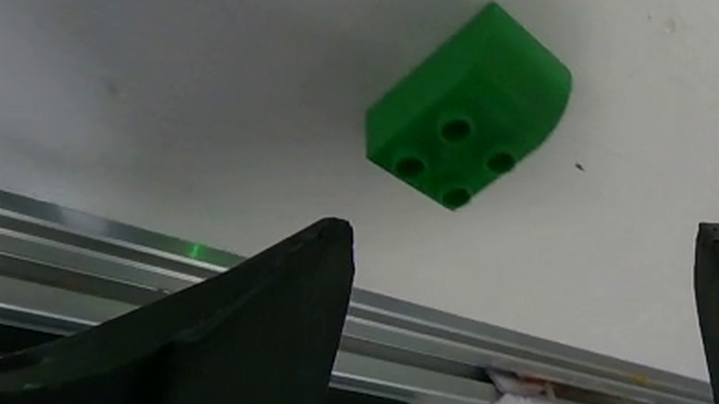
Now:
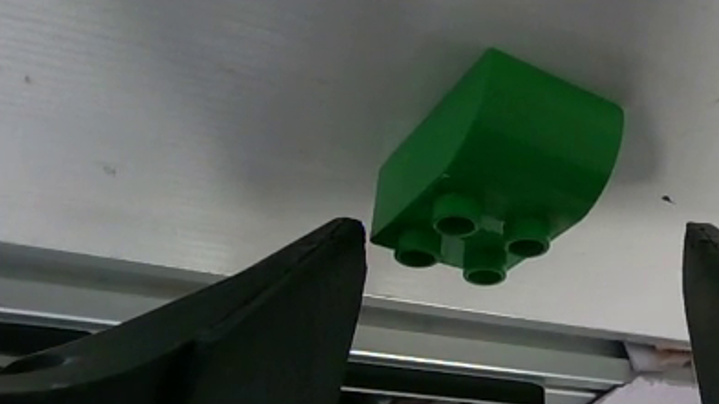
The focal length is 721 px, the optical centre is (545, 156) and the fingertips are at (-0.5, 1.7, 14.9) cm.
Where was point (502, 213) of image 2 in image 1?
[484, 134]
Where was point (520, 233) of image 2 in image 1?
[498, 147]
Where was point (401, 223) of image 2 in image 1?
[398, 140]
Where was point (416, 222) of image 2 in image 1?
[413, 137]
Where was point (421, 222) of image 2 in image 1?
[419, 136]
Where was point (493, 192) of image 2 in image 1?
[480, 117]
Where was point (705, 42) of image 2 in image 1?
[635, 20]
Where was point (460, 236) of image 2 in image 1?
[452, 145]
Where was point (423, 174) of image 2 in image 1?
[426, 98]
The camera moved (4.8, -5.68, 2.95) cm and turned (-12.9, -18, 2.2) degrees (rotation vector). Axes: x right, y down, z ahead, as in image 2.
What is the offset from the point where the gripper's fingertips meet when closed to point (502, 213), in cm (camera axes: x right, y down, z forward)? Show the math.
Match in image 1: (484, 134)
Lens distortion: small
Corrected for the turn = (484, 134) rotated by (12.9, 18, -2.2) degrees = (712, -38)
Parallax in y = -38 - 213 = -251 px
Pixels from centre = -38 - 156 = -194 px
Depth = (focal length * move down - pixels from centre * move ahead) / parallax = (721 * (-5.68) - (-194) * 2.95) / (-251) = (-4095.28 - (-572.3)) / (-251) = -3522.98 / (-251) = 14.0 cm
Right of the camera = (x - centre x) * depth / focal length = (502 - 545) * 14.0 / 721 = -0.8 cm
Down from the camera = (y - centre y) * depth / focal length = (213 - 156) * 14.0 / 721 = 1.1 cm
From the fingertips = (right, down, depth) - fingertips = (-0.8, 1.1, 14.0) - (-0.5, 1.7, 14.9) = (-0.3, -0.6, -0.9) cm
Between the fingers? maybe
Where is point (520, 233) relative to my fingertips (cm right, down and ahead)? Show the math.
Match in image 1: (498, 147)
Lens distortion: small
Corrected for the turn = (498, 147) rotated by (12.9, 18, -2.2) degrees = (728, -25)
Parallax in y = -25 - 233 = -258 px
Pixels from centre = -25 - 156 = -181 px
Depth = (focal length * move down - pixels from centre * move ahead) / parallax = (721 * (-5.68) - (-181) * 2.95) / (-258) = (-4095.28 - (-533.95)) / (-258) = -3561.33 / (-258) = 13.8 cm
Right of the camera = (x - centre x) * depth / focal length = (520 - 545) * 13.8 / 721 = -0.5 cm
Down from the camera = (y - centre y) * depth / focal length = (233 - 156) * 13.8 / 721 = 1.5 cm
From the fingertips = (right, down, depth) - fingertips = (-0.5, 1.5, 13.8) - (-0.5, 1.7, 14.9) = (0.0, -0.2, -1.1) cm
Between the fingers? maybe
